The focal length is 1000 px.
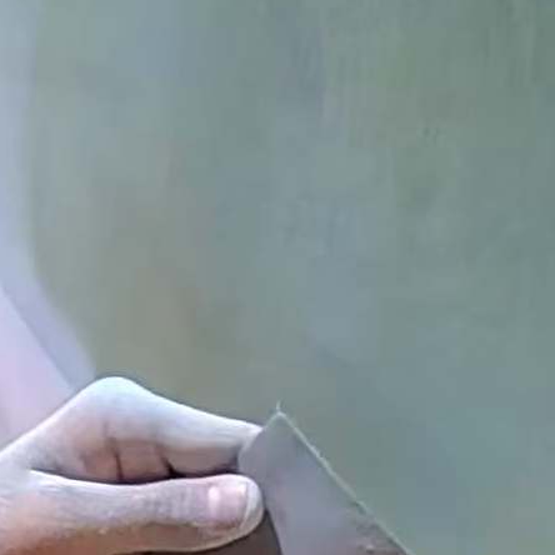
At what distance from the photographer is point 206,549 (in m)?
0.30

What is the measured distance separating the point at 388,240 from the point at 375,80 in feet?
0.18

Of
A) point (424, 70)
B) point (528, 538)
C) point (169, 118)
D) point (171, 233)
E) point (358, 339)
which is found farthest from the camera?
point (171, 233)

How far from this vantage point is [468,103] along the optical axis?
0.27m

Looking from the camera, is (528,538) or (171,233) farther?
(171,233)

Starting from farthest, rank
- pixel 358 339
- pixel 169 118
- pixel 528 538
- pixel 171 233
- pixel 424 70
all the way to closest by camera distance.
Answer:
pixel 171 233 → pixel 169 118 → pixel 358 339 → pixel 528 538 → pixel 424 70

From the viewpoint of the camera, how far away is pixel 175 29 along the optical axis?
1.410 ft

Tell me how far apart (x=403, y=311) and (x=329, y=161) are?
0.181ft

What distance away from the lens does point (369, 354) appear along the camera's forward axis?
0.37 metres

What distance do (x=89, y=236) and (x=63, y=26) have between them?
142 mm

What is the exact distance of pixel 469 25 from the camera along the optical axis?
258mm

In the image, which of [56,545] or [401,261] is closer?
[56,545]

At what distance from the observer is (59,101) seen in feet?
1.70

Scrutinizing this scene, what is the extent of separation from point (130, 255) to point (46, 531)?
293 mm

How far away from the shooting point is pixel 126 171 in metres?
0.53

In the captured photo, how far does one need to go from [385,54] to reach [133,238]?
0.29 metres

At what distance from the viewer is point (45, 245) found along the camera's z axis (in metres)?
0.60

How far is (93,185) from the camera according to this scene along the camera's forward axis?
549mm

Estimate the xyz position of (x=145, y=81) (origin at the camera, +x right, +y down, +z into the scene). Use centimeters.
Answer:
(-6.3, -9.4, 47.1)

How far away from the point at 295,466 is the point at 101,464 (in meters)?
0.06

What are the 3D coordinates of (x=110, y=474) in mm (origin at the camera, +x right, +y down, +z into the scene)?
(-52, 61, 307)

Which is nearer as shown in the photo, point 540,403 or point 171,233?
point 540,403

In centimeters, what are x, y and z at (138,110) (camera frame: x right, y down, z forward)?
(-6.9, -8.3, 49.1)
